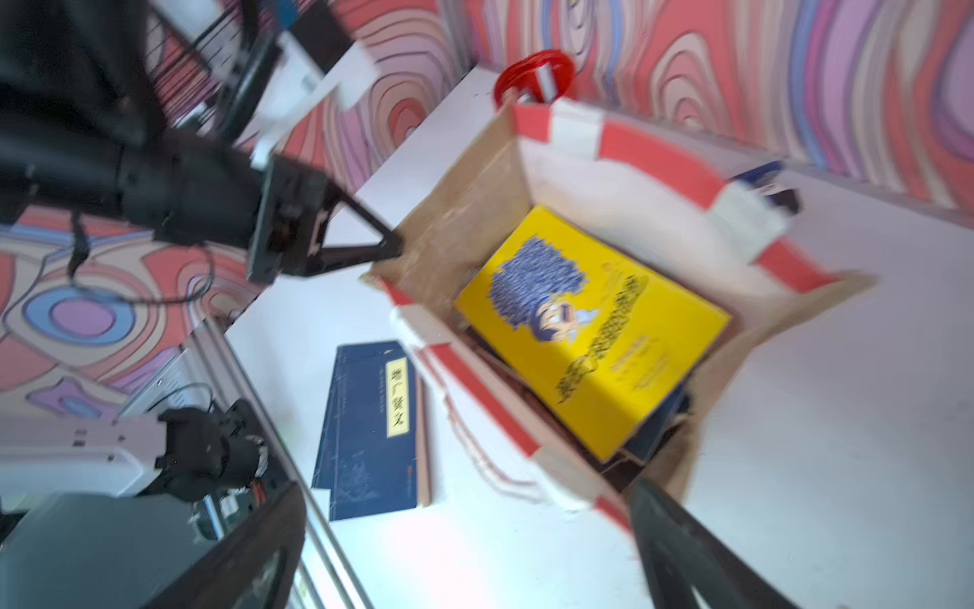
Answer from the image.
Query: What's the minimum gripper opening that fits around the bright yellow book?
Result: The width across the bright yellow book works out to 0.147 meters.
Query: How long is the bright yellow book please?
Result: The span of the bright yellow book along its longest direction is 0.207 meters.
